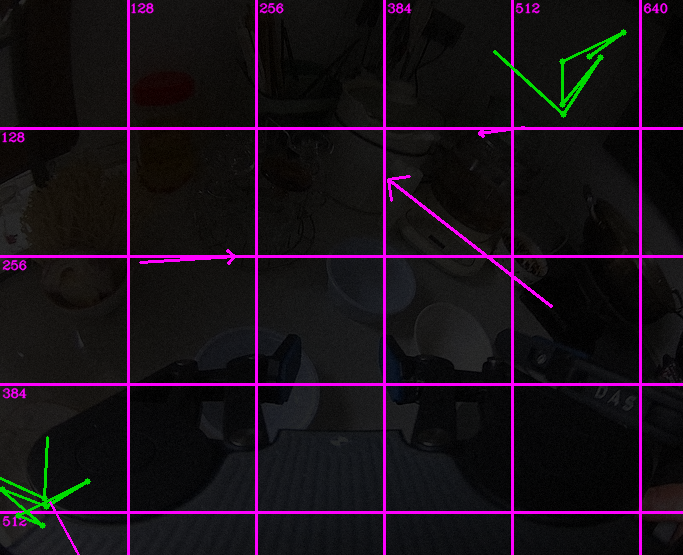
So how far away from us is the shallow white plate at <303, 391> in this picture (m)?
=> ~0.289m
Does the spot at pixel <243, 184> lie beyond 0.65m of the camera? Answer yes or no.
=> no
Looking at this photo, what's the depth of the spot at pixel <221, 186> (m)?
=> ~0.327m
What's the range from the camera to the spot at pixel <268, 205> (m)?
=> ~0.335m
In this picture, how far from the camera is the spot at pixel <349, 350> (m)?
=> ~0.368m
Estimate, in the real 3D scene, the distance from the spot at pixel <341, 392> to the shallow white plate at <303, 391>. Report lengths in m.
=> ~0.058m
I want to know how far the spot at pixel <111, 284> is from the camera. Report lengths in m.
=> ~0.239m
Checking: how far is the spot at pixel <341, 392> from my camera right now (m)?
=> ~0.331m
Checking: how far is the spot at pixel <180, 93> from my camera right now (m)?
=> ~0.341m
